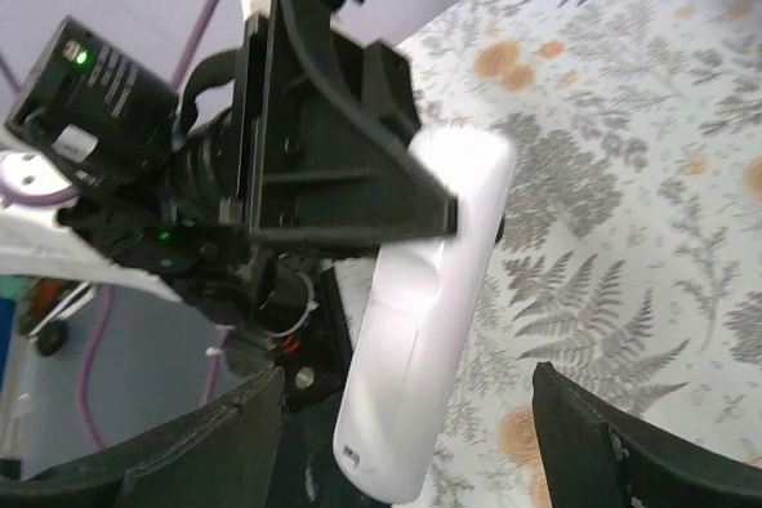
(1) How far from the tips of my gripper is the white translucent plastic remote near (428,283) (metres)?
Solution: 0.039 m.
